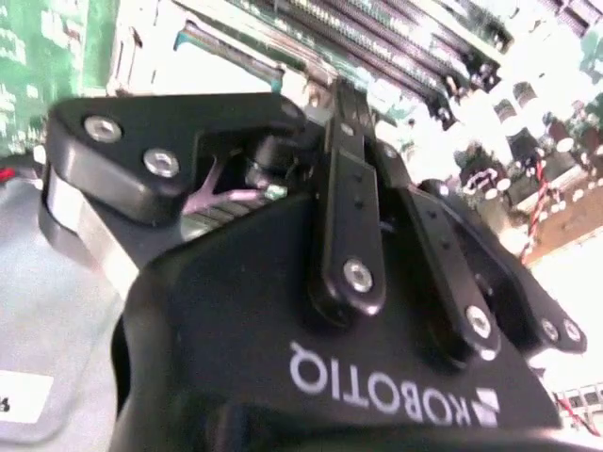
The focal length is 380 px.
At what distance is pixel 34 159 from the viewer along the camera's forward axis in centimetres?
17.6

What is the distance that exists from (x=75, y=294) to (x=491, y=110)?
0.206 m

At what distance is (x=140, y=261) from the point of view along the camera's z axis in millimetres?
68

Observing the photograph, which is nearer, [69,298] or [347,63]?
[347,63]

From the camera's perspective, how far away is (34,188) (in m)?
0.195

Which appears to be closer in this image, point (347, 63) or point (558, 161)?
point (347, 63)

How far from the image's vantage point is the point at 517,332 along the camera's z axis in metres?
0.085

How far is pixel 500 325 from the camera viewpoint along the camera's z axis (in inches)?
3.56

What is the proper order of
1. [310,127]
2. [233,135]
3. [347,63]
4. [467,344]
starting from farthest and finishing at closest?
1. [347,63]
2. [310,127]
3. [233,135]
4. [467,344]

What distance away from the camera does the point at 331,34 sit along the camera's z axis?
0.443 ft

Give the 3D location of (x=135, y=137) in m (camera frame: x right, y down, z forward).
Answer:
(-0.033, -0.017, 0.074)

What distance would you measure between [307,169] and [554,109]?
0.119 m

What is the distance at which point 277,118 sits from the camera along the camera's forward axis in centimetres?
10.3

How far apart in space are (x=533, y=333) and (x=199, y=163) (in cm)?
8.5

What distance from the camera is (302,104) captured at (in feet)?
0.505

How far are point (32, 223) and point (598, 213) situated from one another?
26.5 cm

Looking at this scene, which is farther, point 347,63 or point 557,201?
point 557,201

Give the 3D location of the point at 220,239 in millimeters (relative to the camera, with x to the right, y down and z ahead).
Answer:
(-14, 2, 65)

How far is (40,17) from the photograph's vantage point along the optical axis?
0.138 meters

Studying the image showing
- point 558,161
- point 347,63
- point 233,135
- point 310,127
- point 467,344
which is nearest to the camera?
point 467,344

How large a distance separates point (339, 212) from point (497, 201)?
0.477 ft

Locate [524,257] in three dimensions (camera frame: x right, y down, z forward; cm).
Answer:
(11.1, 1.6, 18.5)
